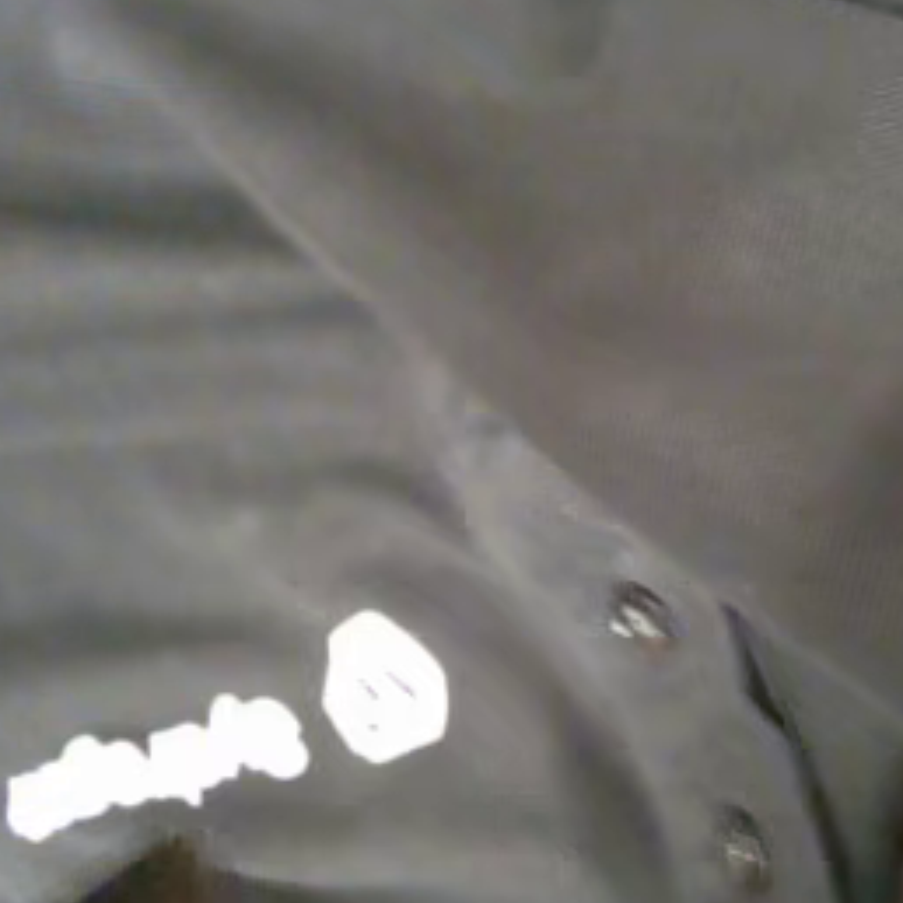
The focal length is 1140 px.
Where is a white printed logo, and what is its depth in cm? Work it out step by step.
Position in the image: (386, 705)
Edge pixels: (385, 617), (385, 761)
Size in the image = 761 - 617 = 144 px
Actual size: about 2.4 cm
Distance = focal length * actual size / size in the image = 1140 * 2.4 / 144 = 19.0 cm
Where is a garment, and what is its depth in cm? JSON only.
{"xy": [894, 302], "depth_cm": 15.7}
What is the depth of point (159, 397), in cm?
19.5
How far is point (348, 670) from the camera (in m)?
0.19
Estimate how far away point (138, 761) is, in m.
0.21
